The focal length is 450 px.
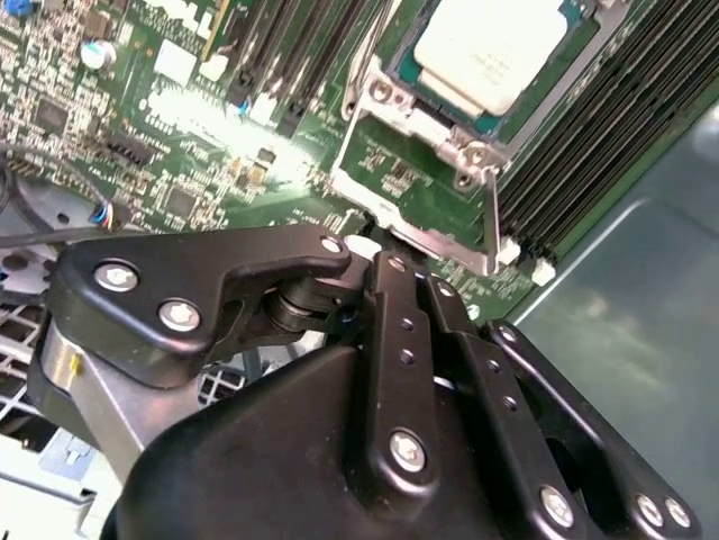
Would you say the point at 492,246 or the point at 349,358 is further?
the point at 492,246

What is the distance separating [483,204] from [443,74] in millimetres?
60

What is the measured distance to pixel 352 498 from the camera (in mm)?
62

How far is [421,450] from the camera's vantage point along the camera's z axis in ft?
0.21

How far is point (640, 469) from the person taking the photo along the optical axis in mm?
93

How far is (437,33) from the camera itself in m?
0.16

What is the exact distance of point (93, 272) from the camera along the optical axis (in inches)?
2.77

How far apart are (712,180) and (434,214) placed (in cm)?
10.4

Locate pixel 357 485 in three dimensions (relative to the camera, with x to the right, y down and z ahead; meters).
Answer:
(0.000, 0.031, 0.062)

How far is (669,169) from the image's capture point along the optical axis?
180 millimetres

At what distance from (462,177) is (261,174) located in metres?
0.09

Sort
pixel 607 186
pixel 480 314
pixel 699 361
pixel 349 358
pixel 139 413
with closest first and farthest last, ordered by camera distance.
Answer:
pixel 139 413
pixel 349 358
pixel 699 361
pixel 607 186
pixel 480 314

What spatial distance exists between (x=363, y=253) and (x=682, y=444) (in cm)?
10.9

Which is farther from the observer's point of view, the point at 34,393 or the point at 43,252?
the point at 43,252

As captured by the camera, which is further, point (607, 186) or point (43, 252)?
point (43, 252)

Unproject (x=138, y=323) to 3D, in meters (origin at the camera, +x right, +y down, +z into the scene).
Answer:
(-0.033, 0.009, 0.066)

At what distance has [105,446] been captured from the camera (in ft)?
0.23

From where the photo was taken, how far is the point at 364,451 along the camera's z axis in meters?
0.06

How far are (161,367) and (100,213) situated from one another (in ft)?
0.47

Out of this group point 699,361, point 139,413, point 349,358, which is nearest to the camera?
point 139,413

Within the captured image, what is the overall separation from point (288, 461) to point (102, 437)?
1.24 inches

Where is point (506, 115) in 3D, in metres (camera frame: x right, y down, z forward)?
(0.058, -0.059, 0.173)

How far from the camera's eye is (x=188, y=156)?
187 millimetres
